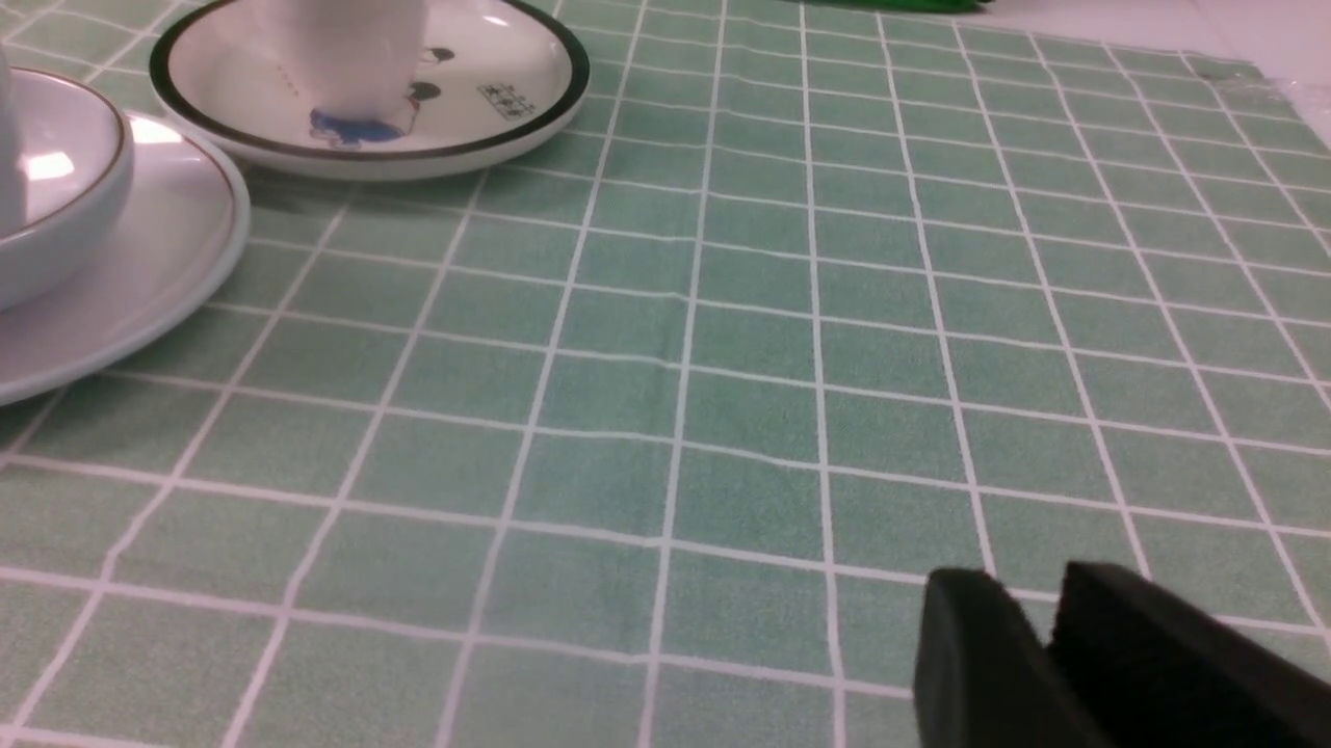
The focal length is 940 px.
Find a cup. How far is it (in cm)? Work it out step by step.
Position in the image: (348, 43)
Opposite edges: (279, 60), (418, 60)
Size in the image = 418 - 279 = 139 px
Actual size ~ 5.7 cm
Distance from the camera = focal length * actual size / size in the image = 940 * 5.7 / 139 = 38.5 cm
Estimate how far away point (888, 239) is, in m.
0.408
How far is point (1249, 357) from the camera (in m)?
0.371
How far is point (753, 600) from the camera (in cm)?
26.5
